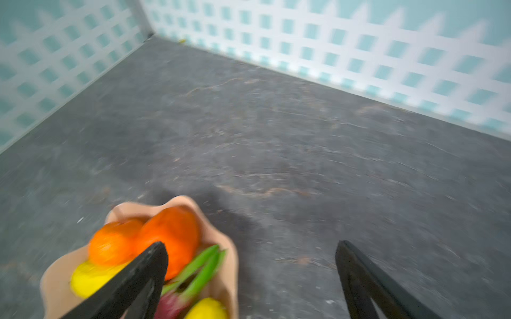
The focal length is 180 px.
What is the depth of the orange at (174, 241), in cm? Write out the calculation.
Physical span ≈ 7.0 cm
Edge pixels: (150, 219), (192, 257)
Span in the image = √((192 - 150)² + (257 - 219)²) = 57 px
Depth = focal length × physical span / span in the image = 180 × 7.0 / 57 = 22.1 cm
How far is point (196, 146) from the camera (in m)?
0.39
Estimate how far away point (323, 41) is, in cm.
43.0
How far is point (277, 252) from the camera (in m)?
0.28
